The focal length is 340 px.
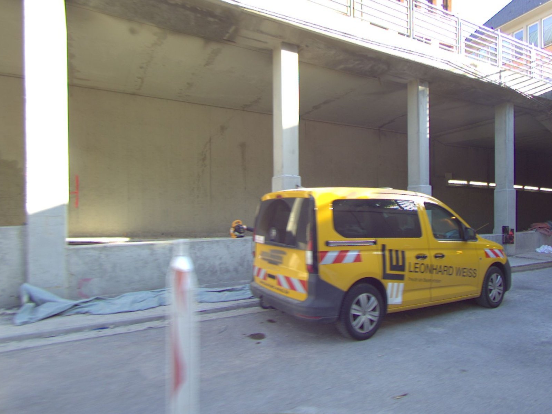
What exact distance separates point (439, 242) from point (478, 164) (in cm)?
1589

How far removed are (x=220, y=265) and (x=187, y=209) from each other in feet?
16.1

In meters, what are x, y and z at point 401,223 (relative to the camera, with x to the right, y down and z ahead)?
(1.61, 0.21, 4.33)

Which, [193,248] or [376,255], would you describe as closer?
[376,255]

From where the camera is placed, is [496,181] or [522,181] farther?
[522,181]

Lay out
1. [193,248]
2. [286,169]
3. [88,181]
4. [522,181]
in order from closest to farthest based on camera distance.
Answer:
[193,248], [286,169], [88,181], [522,181]

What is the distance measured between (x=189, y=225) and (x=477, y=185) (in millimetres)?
15277

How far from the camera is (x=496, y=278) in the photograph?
529 centimetres

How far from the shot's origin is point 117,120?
983cm

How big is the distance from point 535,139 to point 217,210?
51.8ft

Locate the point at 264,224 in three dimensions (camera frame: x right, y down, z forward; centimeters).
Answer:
(-15, 22, 461)

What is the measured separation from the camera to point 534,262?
9139 millimetres

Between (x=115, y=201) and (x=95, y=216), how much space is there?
0.62 m

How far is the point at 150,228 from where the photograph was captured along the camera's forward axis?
10.2 m

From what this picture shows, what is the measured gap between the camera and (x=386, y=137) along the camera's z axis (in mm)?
14800

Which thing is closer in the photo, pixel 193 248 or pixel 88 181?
pixel 193 248

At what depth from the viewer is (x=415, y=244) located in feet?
14.5

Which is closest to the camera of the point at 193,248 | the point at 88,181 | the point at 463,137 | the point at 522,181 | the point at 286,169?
the point at 193,248

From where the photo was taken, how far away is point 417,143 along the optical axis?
29.1 ft

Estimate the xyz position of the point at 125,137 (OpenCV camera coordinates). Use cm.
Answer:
(-433, -190, 991)

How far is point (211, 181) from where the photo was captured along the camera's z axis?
439 inches

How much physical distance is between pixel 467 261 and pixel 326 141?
902cm

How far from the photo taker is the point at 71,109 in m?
9.28
